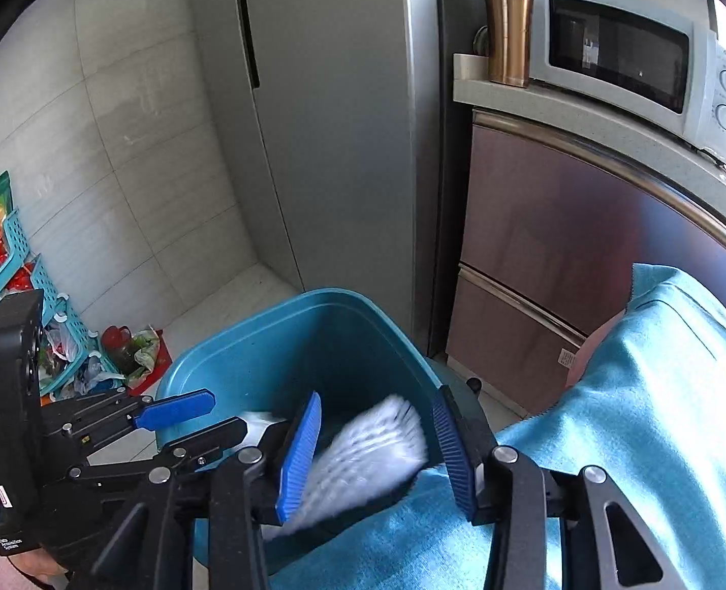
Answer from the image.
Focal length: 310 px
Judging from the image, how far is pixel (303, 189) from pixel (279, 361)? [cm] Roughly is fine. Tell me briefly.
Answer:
Straight line: 59 centimetres.
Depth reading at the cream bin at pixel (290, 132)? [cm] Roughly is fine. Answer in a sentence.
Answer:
I'd need a view that shows the cream bin, and this one doesn't.
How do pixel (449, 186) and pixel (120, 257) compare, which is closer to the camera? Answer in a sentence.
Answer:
That would be pixel (449, 186).
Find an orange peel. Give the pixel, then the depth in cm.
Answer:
No orange peel in view, so I can't say.
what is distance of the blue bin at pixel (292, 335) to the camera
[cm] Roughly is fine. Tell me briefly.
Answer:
Around 28 centimetres.
